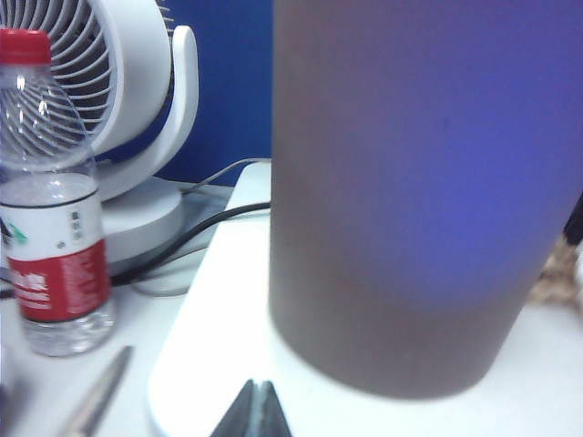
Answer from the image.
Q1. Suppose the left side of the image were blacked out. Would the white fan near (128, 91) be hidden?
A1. yes

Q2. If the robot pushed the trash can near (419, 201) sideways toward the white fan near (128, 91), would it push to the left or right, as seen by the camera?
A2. left

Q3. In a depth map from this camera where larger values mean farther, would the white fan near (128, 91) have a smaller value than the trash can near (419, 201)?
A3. no

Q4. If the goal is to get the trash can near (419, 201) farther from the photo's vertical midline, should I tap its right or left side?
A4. left

